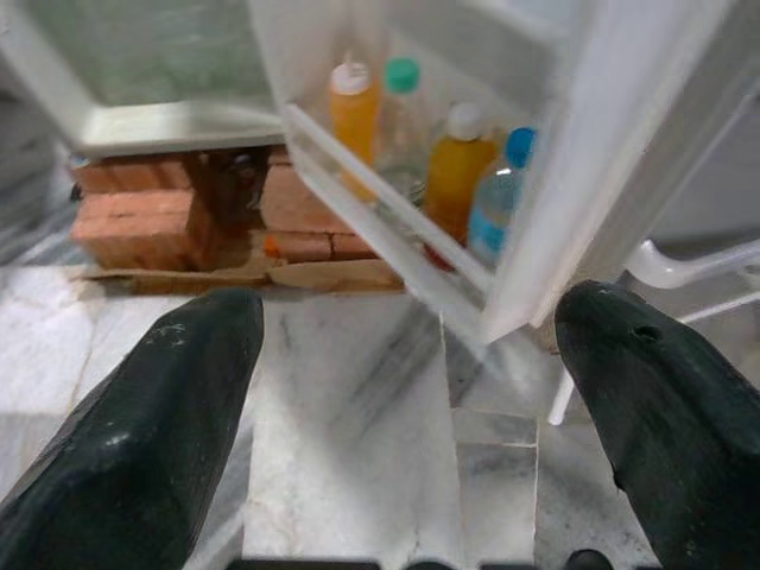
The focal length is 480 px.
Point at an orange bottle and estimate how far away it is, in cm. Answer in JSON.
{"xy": [463, 154], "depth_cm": 43.2}
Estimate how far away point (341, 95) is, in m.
0.491
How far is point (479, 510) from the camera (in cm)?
69.6
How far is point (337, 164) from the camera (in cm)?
55.3
